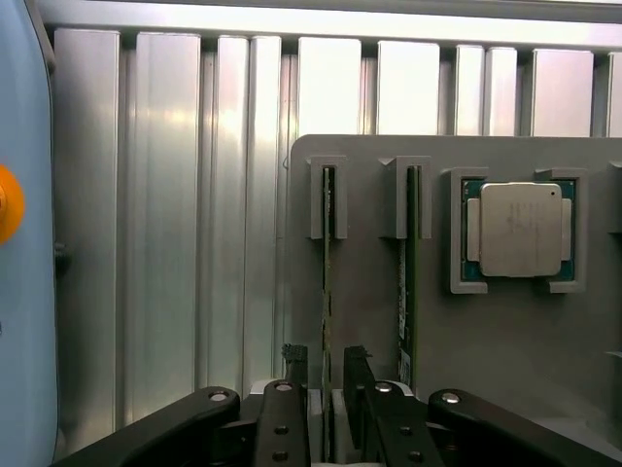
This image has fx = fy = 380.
est. distance the square silver processor located at (521, 230) to the ram located at (328, 271) ... 0.091 m
the square silver processor located at (521, 230) z distance from camera ... 0.173 m
distance from camera to the grey holder located at (485, 340) ... 0.188 m
range to the ram located at (328, 271) ... 0.165 m
